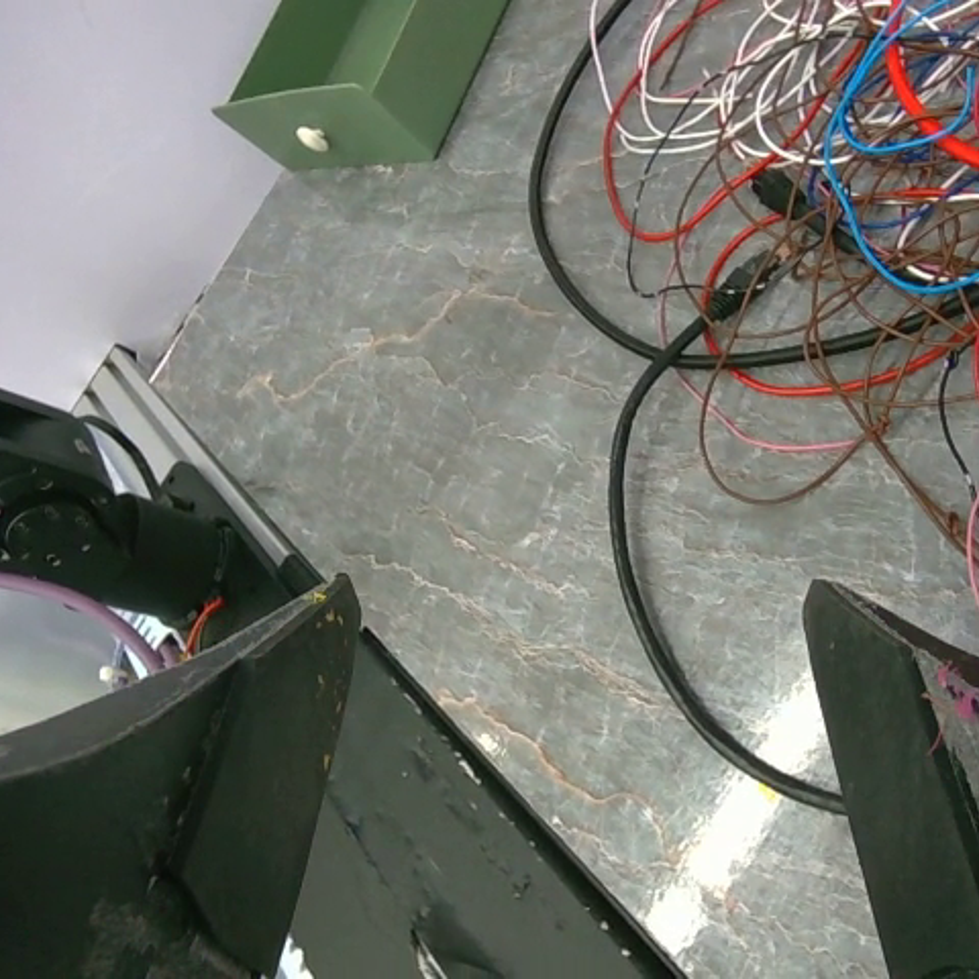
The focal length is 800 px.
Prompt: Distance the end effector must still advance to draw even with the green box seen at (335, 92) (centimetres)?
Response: 41.0

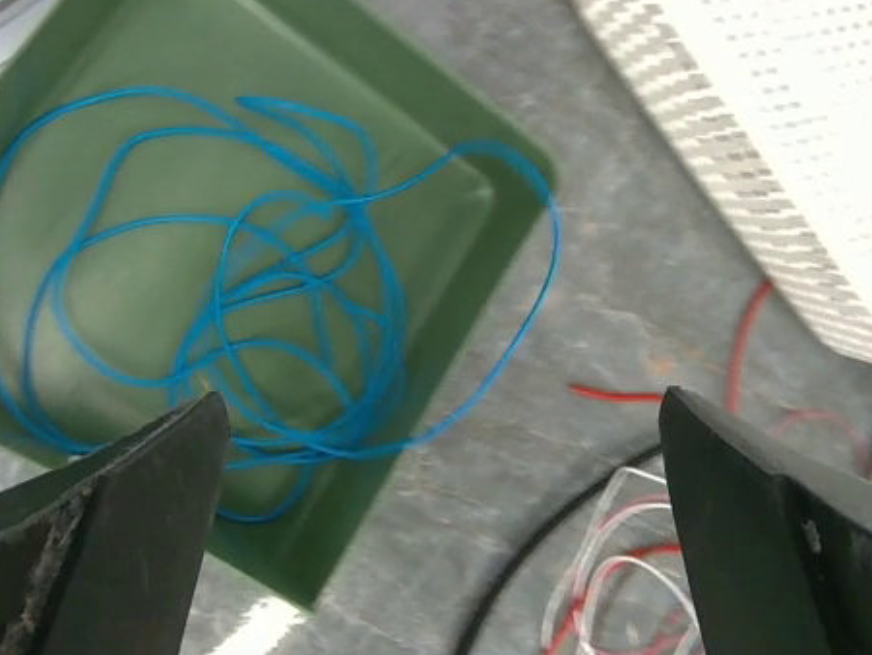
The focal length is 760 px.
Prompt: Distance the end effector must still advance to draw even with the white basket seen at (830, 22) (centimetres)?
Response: 32.1

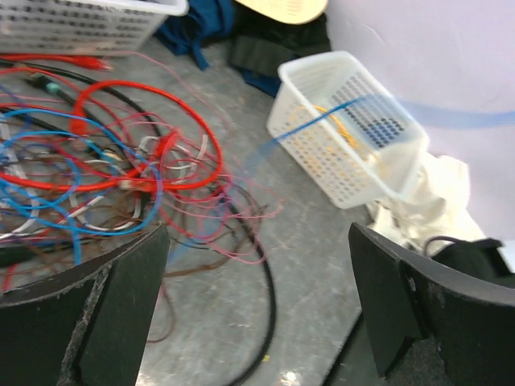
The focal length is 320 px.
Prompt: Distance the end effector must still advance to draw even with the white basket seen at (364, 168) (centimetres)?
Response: 21.9

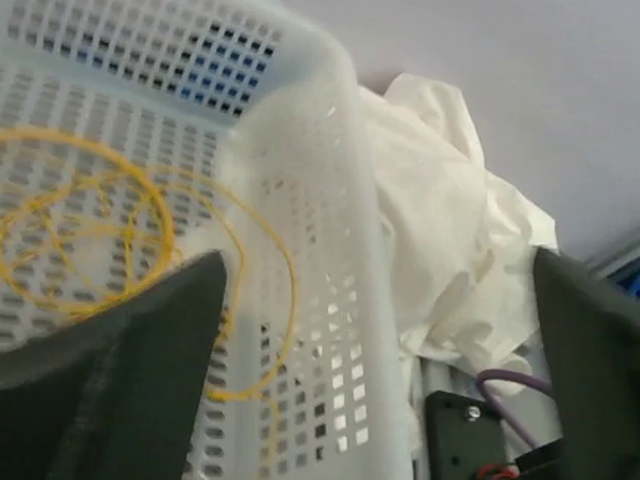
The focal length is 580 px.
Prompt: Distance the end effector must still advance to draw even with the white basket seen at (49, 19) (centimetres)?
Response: 24.3

